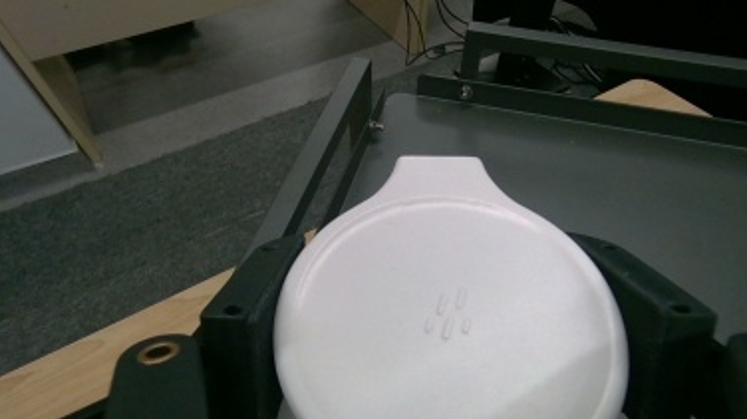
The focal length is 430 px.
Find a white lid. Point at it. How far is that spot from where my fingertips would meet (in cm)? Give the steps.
Where the fingertips would meet: at (424, 268), depth ≈ 11.4 cm
White lid: at (449, 342), depth ≈ 7.8 cm
Ahead = object depth - fingertip depth = 7.8 - 11.4 = -3.6 cm
Right of the fingertips ≈ 0.2 cm
Down from the fingertips ≈ 1.1 cm
Total distance = √(ahead² + right² + down²) = √((-3.6)² + 0.2² + 1.1²) = 3.8 cm
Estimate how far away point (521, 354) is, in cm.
7.6
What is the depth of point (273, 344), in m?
0.080
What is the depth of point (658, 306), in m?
0.074
